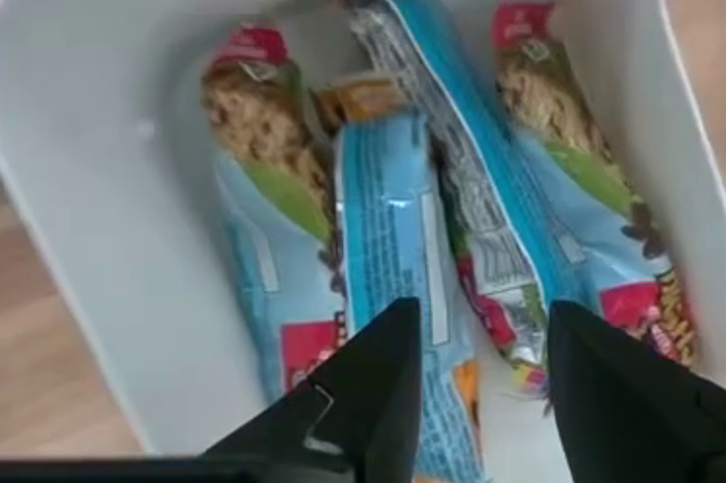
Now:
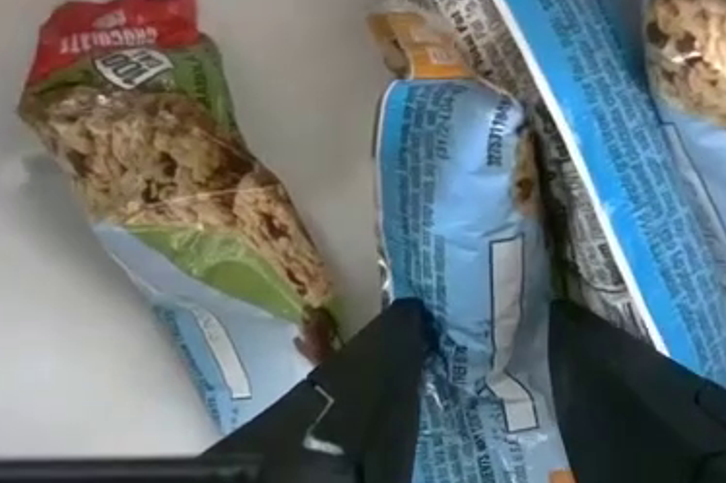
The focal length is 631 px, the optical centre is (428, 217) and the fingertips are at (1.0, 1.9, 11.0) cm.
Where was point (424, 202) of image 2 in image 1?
[376, 183]
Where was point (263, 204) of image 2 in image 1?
[313, 166]
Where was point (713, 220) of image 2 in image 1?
[537, 190]
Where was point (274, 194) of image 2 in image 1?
[319, 162]
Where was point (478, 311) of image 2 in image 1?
[416, 243]
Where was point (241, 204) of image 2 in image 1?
[301, 163]
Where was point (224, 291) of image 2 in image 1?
[282, 213]
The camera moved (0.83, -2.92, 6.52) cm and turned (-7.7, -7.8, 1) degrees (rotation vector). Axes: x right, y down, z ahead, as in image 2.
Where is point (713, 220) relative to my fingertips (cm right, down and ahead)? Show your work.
Same point in image 1: (537, 190)
Lens distortion: small
Corrected for the turn = (537, 190) rotated by (7.7, 7.8, -1) degrees = (629, 99)
Shift in y = 99 − 220 = -121 px
Pixels from centre = 99 − 217 = -118 px
Depth = (focal length × move down − pixels from centre × move ahead) ÷ shift = (631 × (-2.92) − (-118) × 6.52) ÷ (-121) = (-1842.52 − (-769.36)) ÷ (-121) = -1073.16 ÷ (-121) = 8.9 cm
Right of the camera = (x − centre x) × depth ÷ focal length = (713 − 428) × 8.9 ÷ 631 = 4.0 cm
Down from the camera = (y − centre y) × depth ÷ focal length = (220 − 217) × 8.9 ÷ 631 = 0.0 cm
From the fingertips = (right, down, depth) − fingertips = (4.0, 0.0, 8.9) − (1.0, 1.9, 11.0) = (3.0, -1.9, -2.1) cm
Would closing now pinch that exact spot? no
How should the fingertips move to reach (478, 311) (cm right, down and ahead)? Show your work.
Same point in image 1: (416, 243)
Lens distortion: small
Corrected for the turn = (416, 243) rotated by (7.7, 7.8, -1) degrees = (502, 157)
Shift in y = 157 − 311 = -154 px
Pixels from centre = 157 − 217 = -60 px
Depth = (focal length × move down − pixels from centre × move ahead) ÷ shift = (631 × (-2.92) − (-60) × 6.52) ÷ (-154) = (-1842.52 − (-391.2)) ÷ (-154) = -1451.32 ÷ (-154) = 9.4 cm
Right of the camera = (x − centre x) × depth ÷ focal length = (478 − 428) × 9.4 ÷ 631 = 0.7 cm
Down from the camera = (y − centre y) × depth ÷ focal length = (311 − 217) × 9.4 ÷ 631 = 1.4 cm
From the fingertips = (right, down, depth) − fingertips = (0.7, 1.4, 9.4) − (1.0, 1.9, 11.0) = (-0.3, -0.5, -1.6) cm
Would closing now pinch that exact spot? yes
